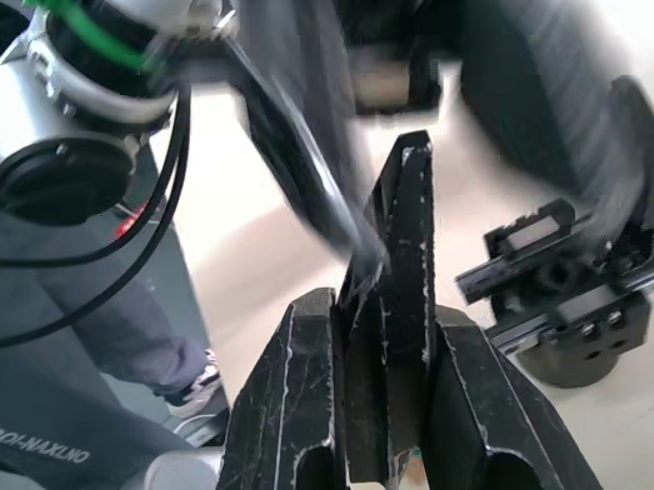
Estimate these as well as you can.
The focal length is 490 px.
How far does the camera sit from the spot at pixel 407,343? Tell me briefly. From the lens, the spot at pixel 407,343 is about 7.0 cm away.
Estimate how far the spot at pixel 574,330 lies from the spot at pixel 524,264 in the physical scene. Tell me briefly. From the spot at pixel 524,264 to the spot at pixel 574,330 it is 3.0 cm.
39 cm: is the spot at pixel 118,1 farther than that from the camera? no
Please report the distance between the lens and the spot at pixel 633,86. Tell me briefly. Along the camera's viewing axis, the spot at pixel 633,86 is 11.2 cm out.
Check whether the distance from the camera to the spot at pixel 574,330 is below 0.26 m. yes
